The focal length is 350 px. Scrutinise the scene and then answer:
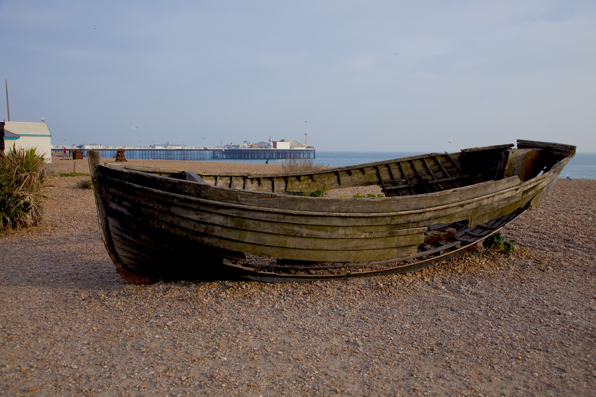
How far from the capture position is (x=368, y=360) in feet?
11.3

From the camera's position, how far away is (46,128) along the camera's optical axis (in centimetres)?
3183

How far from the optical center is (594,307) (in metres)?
4.53

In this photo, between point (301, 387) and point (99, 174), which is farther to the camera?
point (99, 174)

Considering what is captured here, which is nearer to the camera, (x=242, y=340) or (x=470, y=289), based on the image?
(x=242, y=340)

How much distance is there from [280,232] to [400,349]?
1948mm

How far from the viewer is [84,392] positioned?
292 cm

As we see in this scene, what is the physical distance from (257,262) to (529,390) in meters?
4.49

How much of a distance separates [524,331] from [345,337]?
2006 millimetres

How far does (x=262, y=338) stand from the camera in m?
3.87

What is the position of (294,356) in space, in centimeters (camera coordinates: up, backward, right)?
(-156, -352, -3)

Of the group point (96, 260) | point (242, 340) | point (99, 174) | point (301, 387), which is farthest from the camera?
point (96, 260)

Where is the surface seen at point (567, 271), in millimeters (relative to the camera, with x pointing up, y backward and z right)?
(-1203, -5840, 4438)

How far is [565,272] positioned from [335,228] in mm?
4066

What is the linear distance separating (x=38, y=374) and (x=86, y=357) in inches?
15.2

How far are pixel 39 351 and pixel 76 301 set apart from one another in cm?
129

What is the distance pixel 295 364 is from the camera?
3.36 m

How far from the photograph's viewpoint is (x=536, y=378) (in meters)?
3.13

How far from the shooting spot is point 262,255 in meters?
4.70

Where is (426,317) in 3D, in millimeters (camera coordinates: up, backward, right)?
(-1468, -4359, 1576)

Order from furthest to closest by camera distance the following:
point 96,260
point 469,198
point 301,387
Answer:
1. point 96,260
2. point 469,198
3. point 301,387

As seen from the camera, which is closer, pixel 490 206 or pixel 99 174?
pixel 99 174

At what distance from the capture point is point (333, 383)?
3086 millimetres
